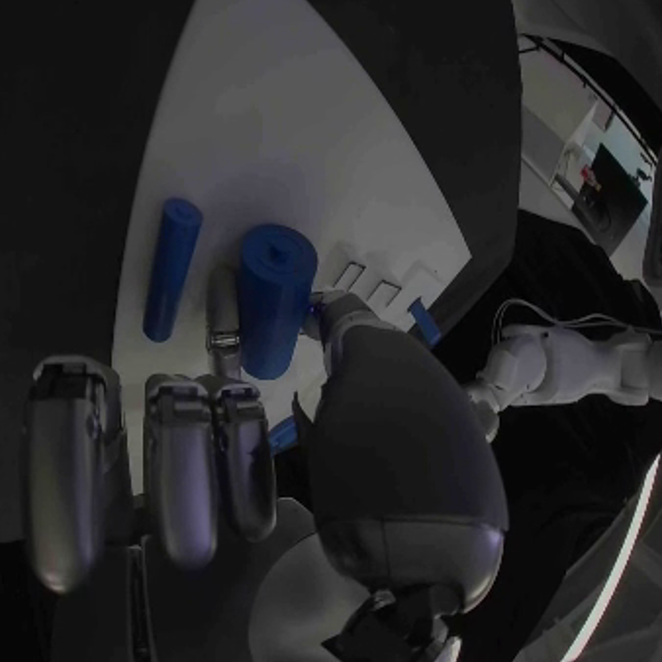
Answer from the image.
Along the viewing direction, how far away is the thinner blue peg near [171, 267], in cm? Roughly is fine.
Approx. 8 cm

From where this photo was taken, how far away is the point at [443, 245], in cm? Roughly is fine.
Approx. 25 cm

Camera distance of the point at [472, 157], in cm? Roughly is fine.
Approx. 18 cm

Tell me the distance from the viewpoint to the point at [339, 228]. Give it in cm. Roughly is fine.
Approx. 15 cm

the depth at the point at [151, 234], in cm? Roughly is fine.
Approx. 8 cm

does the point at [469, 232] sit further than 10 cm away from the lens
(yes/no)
Yes

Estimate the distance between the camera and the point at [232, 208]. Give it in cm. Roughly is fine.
Approx. 10 cm

